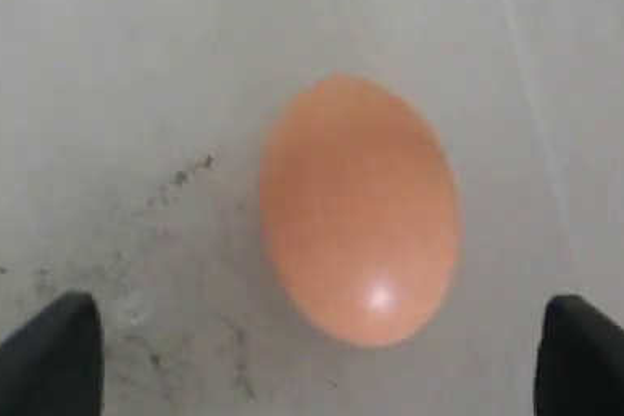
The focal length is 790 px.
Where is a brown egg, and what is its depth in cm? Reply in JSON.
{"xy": [360, 212], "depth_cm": 15.5}
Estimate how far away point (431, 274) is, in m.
0.156
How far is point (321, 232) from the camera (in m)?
0.154
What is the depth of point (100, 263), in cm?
19.0
